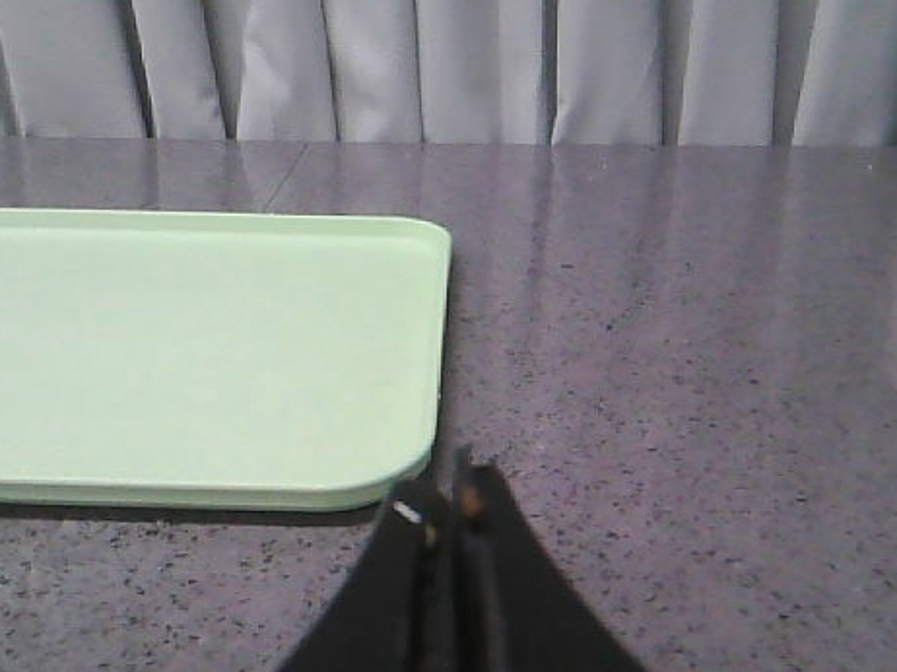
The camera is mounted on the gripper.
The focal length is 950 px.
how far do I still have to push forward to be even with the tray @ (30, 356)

254 mm

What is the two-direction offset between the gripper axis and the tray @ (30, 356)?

166 mm left; 91 mm down

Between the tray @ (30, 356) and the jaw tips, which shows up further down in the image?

the jaw tips

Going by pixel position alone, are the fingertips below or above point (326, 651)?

above

